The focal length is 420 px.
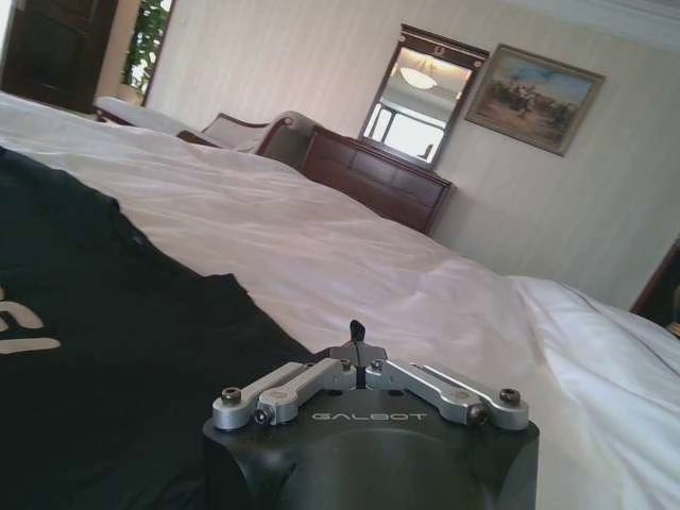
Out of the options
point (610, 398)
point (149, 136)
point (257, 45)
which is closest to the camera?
point (610, 398)

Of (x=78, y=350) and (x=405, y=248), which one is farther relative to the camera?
(x=405, y=248)

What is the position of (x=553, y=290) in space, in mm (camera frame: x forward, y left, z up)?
(1121, -588, -86)

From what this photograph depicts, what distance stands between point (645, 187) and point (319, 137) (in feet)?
7.558

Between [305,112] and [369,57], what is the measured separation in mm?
681

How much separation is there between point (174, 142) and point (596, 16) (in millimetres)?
3121

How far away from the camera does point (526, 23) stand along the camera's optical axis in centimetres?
297.0

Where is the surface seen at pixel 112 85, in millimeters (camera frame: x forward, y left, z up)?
(4535, 2452, 1904)

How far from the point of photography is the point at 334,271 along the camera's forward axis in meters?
0.647

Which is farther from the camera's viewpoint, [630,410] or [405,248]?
[405,248]

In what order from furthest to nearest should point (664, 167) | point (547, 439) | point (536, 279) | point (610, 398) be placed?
1. point (664, 167)
2. point (536, 279)
3. point (610, 398)
4. point (547, 439)

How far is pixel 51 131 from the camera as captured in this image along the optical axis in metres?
0.722

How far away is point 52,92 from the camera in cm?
401.7

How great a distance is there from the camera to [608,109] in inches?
112.64

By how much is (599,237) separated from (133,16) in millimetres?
4964

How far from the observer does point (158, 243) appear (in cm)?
47.5

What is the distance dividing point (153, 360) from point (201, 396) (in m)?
0.049

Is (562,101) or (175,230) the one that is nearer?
(175,230)

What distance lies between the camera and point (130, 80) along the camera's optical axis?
15.722 feet

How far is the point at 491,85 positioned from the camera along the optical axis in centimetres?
308.5

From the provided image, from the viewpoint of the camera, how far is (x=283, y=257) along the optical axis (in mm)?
608

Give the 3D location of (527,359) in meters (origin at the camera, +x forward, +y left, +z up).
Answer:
(0.702, -0.325, -0.171)

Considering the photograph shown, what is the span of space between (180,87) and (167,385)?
4273mm
